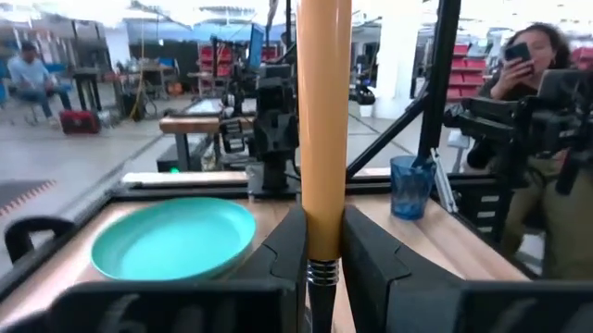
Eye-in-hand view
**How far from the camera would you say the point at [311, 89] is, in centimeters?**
8.6 centimeters, roughly.

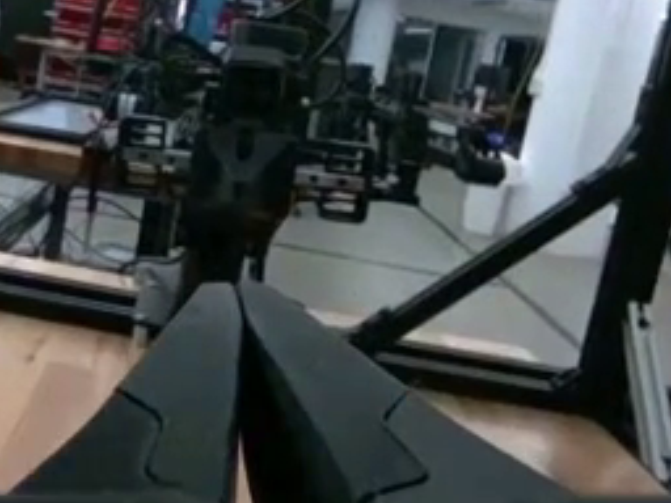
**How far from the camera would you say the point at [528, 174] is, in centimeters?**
504.6 centimeters, roughly.

